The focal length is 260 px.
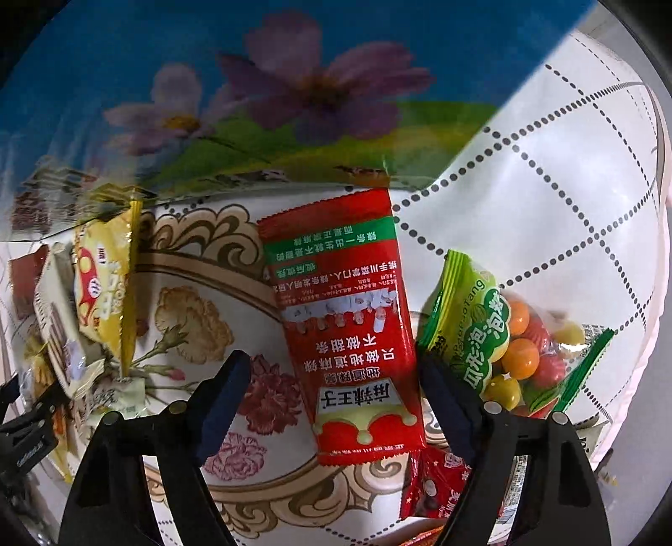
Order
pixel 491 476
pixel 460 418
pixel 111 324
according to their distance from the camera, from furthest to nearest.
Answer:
pixel 111 324
pixel 460 418
pixel 491 476

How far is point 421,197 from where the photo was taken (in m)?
0.092

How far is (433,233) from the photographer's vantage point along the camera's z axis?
0.093 m

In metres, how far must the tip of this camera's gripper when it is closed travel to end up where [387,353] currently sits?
0.039

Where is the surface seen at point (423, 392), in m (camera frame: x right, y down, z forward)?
(0.038, 0.046, 0.098)

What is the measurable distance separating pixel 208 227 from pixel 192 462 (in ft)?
0.311

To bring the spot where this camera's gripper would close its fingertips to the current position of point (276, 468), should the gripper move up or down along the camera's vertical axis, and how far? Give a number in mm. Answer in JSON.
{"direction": "down", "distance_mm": 56}

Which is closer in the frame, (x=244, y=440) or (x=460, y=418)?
(x=460, y=418)

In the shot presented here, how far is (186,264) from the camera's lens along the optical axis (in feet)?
0.355

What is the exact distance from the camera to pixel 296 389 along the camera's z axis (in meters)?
0.109

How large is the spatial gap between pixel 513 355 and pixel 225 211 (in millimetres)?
138

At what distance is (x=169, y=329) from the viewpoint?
0.111m

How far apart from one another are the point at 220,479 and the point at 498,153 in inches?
7.97

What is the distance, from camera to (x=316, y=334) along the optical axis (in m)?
0.100

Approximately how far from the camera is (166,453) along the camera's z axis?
0.152 feet

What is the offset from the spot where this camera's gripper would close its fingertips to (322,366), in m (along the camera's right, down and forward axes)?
(-0.005, -0.004, -0.028)

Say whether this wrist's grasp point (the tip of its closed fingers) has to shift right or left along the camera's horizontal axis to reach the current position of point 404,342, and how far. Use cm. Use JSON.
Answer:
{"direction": "right", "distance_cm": 2.6}

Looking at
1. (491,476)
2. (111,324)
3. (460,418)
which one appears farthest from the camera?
(111,324)

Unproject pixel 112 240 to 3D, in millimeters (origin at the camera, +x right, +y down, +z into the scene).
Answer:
(-110, -22, 92)

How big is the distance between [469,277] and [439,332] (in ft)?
0.081

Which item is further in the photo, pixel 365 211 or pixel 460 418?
pixel 365 211

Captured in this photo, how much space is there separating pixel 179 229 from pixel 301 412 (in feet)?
0.340

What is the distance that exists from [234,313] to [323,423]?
0.062m

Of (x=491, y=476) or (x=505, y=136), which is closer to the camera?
(x=491, y=476)

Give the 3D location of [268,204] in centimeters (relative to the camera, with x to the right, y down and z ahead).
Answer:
(-2.7, -3.3, 10.4)

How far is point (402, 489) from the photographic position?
4.06 inches

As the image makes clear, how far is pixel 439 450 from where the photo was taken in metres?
0.100
